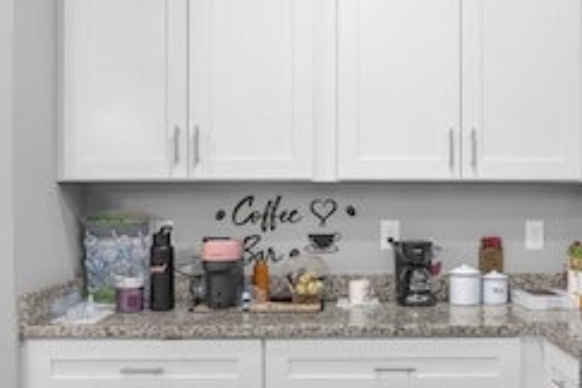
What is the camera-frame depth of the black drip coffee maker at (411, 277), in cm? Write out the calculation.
Edge pixels: (413, 239), (415, 306)
Actual span across the line of sight ≈ 26.6 cm
Apparent span = √((415 − 413)² + (306 − 239)²) = 67 px
Focal length ≈ 760 px
Depth = focal length × actual span ÷ apparent span = 760 × 26.6 ÷ 67 = 301.7 cm
